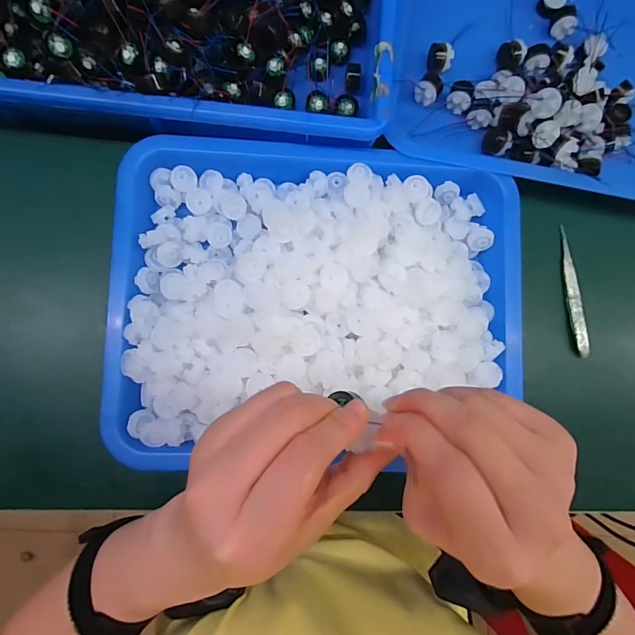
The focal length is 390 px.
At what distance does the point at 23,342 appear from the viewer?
348mm

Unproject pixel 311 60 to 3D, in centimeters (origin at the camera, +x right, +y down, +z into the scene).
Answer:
(-0.6, -22.5, 35.0)

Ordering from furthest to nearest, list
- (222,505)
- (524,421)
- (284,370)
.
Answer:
(284,370)
(524,421)
(222,505)

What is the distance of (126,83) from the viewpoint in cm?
29.3

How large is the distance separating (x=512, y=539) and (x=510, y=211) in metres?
0.271

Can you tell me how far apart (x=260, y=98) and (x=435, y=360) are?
0.863ft

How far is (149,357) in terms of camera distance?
28.4 centimetres

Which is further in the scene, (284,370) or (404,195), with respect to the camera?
(404,195)

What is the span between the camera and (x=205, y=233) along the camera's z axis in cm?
31.9

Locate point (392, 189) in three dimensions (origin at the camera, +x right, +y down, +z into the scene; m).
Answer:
(0.060, -0.103, 0.318)

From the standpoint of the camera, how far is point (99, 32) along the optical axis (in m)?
0.287

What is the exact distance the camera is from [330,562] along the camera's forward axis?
29.0 cm

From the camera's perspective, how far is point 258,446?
0.154 m

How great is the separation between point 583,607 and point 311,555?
0.174 metres

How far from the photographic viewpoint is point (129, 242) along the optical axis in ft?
0.998

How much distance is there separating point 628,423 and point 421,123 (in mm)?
344

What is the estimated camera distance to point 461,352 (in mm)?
303

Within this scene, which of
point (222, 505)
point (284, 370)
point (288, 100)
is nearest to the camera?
point (222, 505)

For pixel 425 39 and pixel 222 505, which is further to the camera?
pixel 425 39

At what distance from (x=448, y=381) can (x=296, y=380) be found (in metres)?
0.115

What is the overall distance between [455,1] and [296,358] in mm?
364

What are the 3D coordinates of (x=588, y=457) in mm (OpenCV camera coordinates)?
(261, 135, 377)

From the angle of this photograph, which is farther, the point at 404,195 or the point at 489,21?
the point at 489,21
